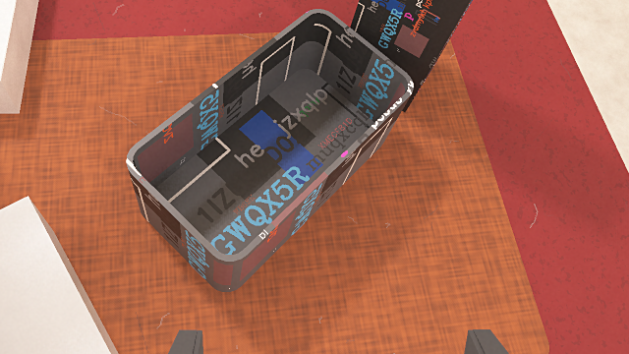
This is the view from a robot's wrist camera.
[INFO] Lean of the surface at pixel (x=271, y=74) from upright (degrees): 0
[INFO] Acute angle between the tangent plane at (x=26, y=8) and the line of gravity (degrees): 0
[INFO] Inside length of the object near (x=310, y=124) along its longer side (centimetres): 14.6
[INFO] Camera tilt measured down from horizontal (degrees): 64
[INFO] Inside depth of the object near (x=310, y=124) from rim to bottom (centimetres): 5.8
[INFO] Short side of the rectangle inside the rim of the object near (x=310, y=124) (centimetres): 7.4
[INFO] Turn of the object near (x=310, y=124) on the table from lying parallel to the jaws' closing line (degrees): 47
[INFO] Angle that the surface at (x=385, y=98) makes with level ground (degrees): 90
